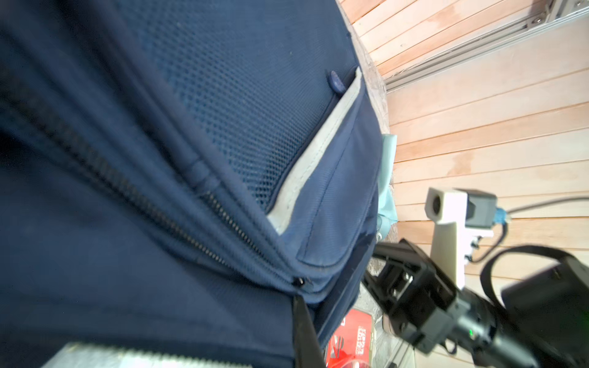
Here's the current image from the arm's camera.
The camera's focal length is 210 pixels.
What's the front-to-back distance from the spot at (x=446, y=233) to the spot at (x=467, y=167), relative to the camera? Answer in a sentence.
Relative to the spot at (x=446, y=233), the spot at (x=467, y=167) is further back by 15.4 inches.
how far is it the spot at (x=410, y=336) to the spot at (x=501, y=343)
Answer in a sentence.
A string stretched from the spot at (x=410, y=336) to the spot at (x=501, y=343) would measure 3.3 inches.
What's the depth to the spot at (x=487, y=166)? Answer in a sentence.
The spot at (x=487, y=166) has a depth from the camera of 22.0 inches.
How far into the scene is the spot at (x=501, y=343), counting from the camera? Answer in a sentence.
Relative to the camera, the spot at (x=501, y=343) sits at a depth of 7.4 inches.
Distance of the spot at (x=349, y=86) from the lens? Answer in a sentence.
Along the camera's viewing axis, the spot at (x=349, y=86) is 8.0 inches out.
